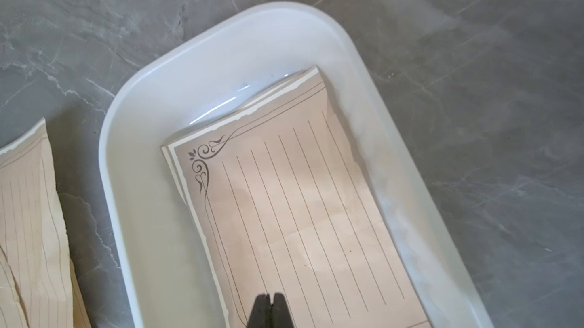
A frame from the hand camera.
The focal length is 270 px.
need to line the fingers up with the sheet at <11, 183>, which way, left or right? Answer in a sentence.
The answer is left.
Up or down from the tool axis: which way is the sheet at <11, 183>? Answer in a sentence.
Move the gripper down.
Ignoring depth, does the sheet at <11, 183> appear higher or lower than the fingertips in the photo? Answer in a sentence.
In the photo, the sheet at <11, 183> appears higher than the fingertips.
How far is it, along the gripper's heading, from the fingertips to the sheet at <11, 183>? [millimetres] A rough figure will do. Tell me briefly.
Approx. 142 mm.
